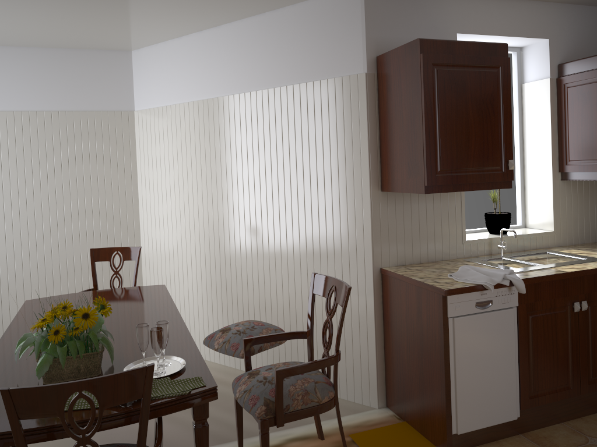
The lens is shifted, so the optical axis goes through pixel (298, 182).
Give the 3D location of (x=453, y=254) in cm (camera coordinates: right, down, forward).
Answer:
(95, 45, 317)

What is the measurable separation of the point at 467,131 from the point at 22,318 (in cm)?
236

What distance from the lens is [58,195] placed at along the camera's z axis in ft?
13.4

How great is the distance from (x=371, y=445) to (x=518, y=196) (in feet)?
6.67

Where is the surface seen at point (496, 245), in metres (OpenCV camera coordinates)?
(1.26, 0.41, 3.28)

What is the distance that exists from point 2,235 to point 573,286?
12.9ft

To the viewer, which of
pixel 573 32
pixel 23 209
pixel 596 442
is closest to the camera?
pixel 596 442

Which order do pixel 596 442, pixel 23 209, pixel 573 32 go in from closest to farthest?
pixel 596 442 < pixel 573 32 < pixel 23 209

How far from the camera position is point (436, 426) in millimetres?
2542

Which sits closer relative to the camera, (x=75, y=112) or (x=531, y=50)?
(x=531, y=50)

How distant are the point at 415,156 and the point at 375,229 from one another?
546 mm

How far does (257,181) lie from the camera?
3485mm

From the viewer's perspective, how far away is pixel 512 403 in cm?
259

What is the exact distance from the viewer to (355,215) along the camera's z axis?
3.03 metres

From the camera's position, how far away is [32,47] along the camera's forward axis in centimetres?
403

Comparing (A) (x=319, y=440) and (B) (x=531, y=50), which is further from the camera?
(B) (x=531, y=50)

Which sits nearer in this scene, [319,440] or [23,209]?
[319,440]

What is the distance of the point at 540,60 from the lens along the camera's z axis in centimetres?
349

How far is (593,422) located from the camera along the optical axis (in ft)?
8.93

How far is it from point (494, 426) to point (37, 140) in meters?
3.70

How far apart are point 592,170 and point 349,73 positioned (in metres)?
1.65

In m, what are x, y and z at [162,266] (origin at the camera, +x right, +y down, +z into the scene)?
(-1.09, 0.68, 4.15)

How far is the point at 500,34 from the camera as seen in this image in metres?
3.28
